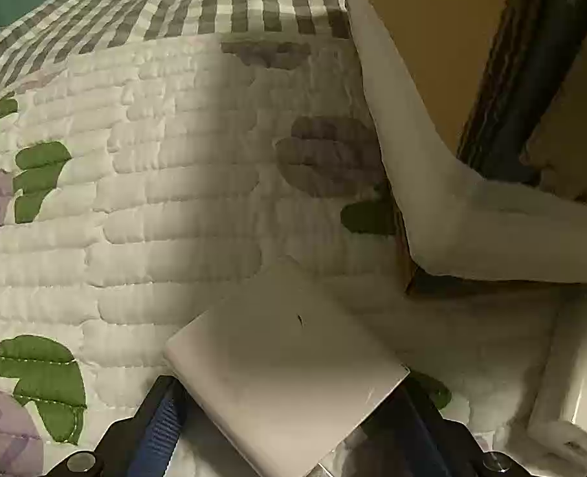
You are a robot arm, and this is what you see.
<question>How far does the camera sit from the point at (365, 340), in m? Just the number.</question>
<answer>0.101</answer>
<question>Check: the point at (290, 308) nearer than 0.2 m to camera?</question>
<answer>yes</answer>
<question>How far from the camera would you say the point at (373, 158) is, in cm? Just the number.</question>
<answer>15.6</answer>
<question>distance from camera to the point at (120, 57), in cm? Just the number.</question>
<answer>18.4</answer>
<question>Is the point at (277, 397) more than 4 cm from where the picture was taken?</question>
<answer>yes</answer>
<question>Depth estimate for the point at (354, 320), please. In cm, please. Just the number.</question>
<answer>10.6</answer>
